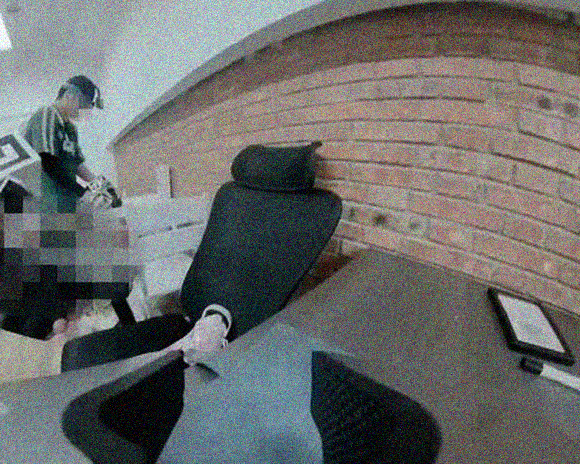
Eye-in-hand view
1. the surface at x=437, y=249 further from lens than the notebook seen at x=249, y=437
yes
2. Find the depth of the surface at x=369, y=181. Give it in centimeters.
About 62.3 centimetres.
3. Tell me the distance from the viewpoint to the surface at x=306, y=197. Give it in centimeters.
The depth is 59.7 centimetres.
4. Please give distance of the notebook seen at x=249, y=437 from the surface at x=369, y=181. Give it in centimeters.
The distance is about 63.9 centimetres.
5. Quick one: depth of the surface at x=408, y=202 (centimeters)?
Around 56.7 centimetres.
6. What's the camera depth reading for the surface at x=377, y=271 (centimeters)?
Roughly 50.4 centimetres from the viewpoint.
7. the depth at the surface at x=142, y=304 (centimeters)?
The depth is 76.7 centimetres.
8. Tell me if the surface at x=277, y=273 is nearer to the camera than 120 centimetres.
yes
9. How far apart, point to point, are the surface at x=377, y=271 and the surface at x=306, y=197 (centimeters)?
They're about 26.3 centimetres apart.
